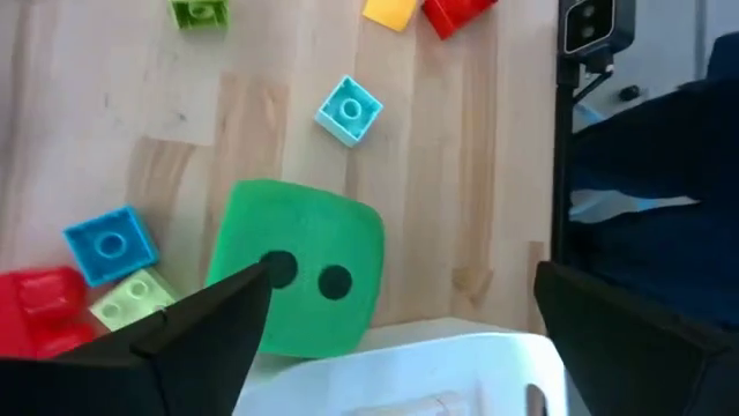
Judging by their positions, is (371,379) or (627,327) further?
(371,379)

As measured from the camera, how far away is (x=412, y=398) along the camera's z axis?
262 millimetres

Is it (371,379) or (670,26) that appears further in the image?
(670,26)

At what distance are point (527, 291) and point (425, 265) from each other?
98 mm

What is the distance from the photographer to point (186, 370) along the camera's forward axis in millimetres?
67

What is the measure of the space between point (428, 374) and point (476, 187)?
0.476ft

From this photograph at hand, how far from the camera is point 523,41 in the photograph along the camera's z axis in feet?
1.056

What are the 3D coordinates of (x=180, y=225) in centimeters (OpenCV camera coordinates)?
(-11.5, 0.8, 22.4)

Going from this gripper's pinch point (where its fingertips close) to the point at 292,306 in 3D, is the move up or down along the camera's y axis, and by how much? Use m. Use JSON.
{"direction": "down", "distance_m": 0.024}

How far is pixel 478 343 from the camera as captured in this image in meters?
0.255

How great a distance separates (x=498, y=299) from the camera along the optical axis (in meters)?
0.300

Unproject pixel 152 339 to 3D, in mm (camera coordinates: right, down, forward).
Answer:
(-37, 22, 63)

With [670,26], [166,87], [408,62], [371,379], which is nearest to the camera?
[166,87]

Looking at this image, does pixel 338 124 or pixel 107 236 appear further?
pixel 338 124

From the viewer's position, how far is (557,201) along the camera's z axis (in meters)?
0.322

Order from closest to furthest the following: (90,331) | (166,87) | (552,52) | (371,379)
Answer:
(90,331) → (166,87) → (371,379) → (552,52)

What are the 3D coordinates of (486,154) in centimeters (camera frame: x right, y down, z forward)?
(9.2, -4.7, 30.3)

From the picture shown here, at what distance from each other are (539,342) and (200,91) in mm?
254

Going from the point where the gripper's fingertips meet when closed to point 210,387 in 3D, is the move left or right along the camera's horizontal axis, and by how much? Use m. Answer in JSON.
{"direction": "left", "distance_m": 0.043}

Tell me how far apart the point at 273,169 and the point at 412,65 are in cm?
13.3

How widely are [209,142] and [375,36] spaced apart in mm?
141

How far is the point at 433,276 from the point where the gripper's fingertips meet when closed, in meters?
0.178

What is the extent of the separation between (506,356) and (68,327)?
0.247 m

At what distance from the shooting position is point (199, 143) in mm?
230

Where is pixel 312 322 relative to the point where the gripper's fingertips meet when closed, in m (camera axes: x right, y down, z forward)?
(-0.038, 0.032, 0.061)

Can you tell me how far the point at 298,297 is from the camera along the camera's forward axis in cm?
16.9

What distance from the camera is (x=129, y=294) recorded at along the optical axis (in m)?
0.193
